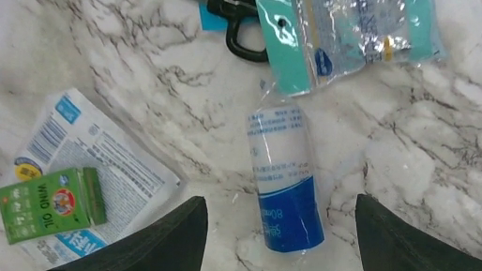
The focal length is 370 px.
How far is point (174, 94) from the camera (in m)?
0.23
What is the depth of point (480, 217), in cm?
21.2
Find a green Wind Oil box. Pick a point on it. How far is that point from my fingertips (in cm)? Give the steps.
Where the fingertips would meet: pixel (280, 204), depth ≈ 14.9 cm
Green Wind Oil box: pixel (62, 201), depth ≈ 20.6 cm
Forward = object depth - fingertip depth = 20.6 - 14.9 = 5.7 cm
Right of the fingertips ≈ -12.6 cm
Down from the fingertips ≈ 0.6 cm
Distance = √(forward² + right² + down²) = √(5.7² + (-12.6)² + 0.6²) = 13.8 cm
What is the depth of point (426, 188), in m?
0.21
